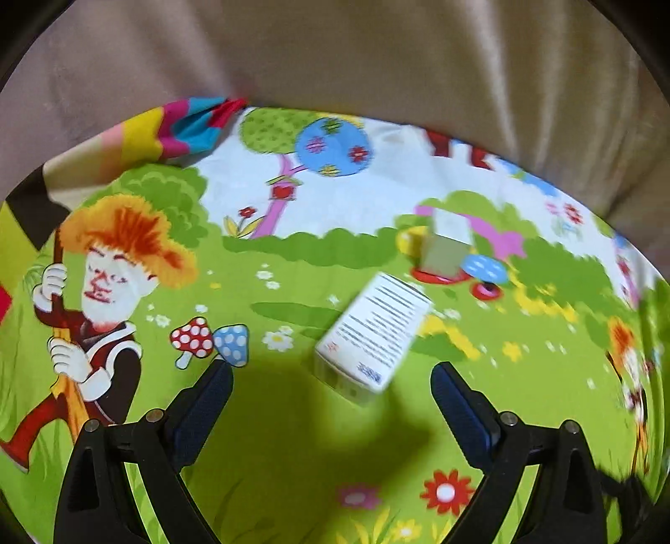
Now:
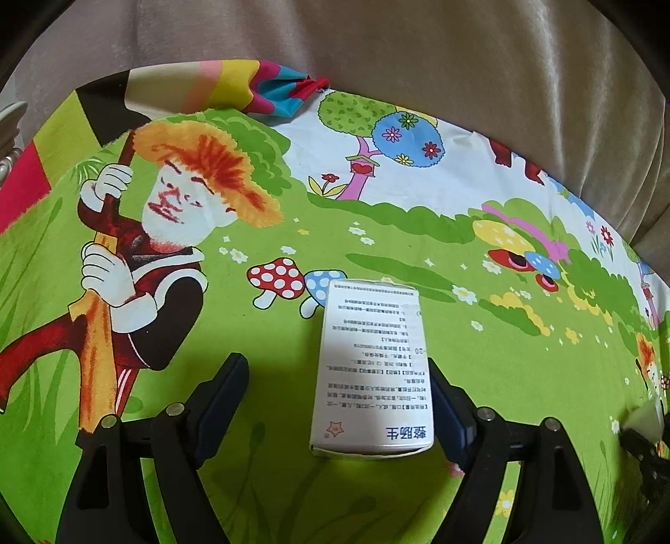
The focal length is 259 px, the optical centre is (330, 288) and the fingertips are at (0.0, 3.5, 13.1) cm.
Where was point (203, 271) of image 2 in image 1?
[137, 340]
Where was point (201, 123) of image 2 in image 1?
[115, 195]
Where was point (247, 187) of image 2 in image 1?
[164, 248]
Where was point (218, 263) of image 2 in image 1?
[147, 330]
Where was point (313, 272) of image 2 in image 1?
[220, 329]
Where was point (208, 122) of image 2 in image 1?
[122, 191]
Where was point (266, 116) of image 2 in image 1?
[185, 156]
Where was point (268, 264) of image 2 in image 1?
[185, 325]
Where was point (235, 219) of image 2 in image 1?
[157, 285]
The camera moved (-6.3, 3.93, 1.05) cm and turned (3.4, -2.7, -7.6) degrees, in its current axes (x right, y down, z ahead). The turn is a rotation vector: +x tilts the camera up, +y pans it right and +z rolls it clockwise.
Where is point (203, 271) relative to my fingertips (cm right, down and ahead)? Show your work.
Same point in image 1: (137, 340)
Lens distortion: too large to triangulate
Depth ≈ 14.3 cm
Right of the camera ≈ -7.7 cm
Down from the camera ≈ -1.1 cm
From the fingertips = (right, down, depth) - fingertips = (-7.7, -1.1, 14.3) - (0.0, 3.5, 13.1) = (-7.7, -4.6, 1.2) cm
Would closing now pinch that exact spot? no
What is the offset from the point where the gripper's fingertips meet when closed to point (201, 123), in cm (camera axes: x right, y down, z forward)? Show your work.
Same point in image 1: (115, 195)
Lens distortion: large, but it mostly cancels out here
With the camera's turn undone = (115, 195) rotated by (-3.4, 2.7, 7.6) degrees = (151, 190)
Disparity in y = 190 - 123 = 67 px
Pixels from centre = 190 - 288 = -98 px
Depth = (focal length × move down - pixels from centre × move ahead) / disparity = (259 × 3.93 - (-98) × 1.05) / 67 = (1017.87 - (-102.9)) / 67 = 1120.77 / 67 = 16.7 cm
Right of the camera ≈ -11.0 cm
Down from the camera ≈ -14.2 cm
From the fingertips = (right, down, depth) - fingertips = (-11.0, -14.2, 16.7) - (0.0, 3.5, 13.1) = (-11.0, -17.7, 3.6) cm
Would closing now pinch that exact spot? no
